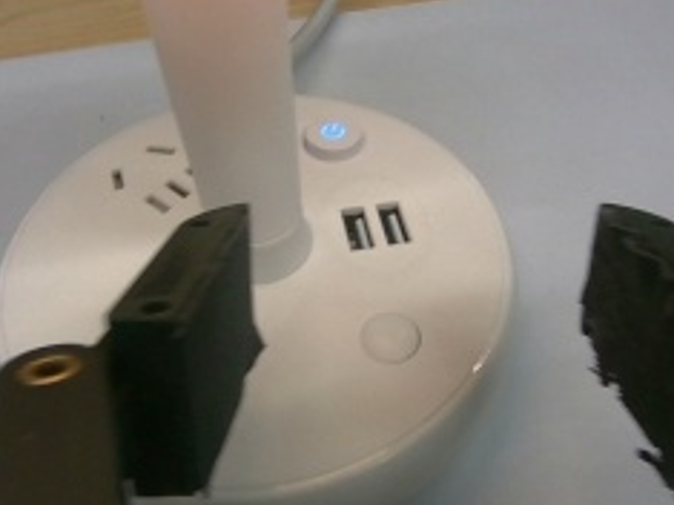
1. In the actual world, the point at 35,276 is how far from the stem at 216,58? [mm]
Approx. 71 mm.
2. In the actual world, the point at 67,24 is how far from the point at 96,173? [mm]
Approx. 166 mm.
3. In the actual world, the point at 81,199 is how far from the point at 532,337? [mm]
Approx. 116 mm.
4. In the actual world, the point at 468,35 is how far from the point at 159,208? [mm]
Approx. 159 mm.
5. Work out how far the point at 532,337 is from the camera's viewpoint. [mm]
Approx. 157 mm.
